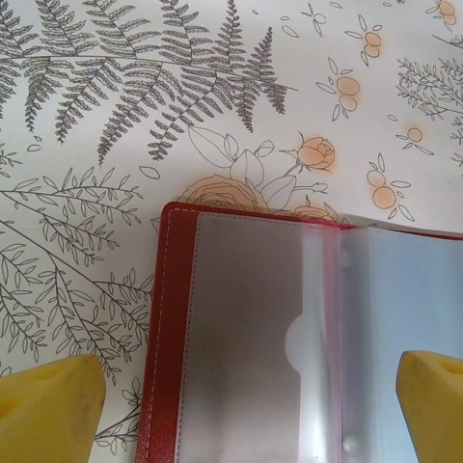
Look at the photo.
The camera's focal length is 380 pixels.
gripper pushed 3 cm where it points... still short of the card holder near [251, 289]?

yes

